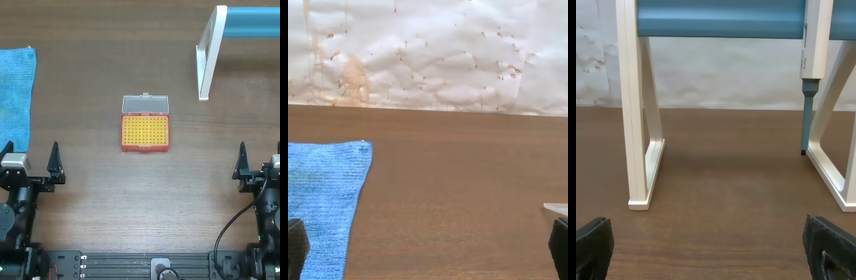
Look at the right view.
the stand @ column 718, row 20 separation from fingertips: 244 mm
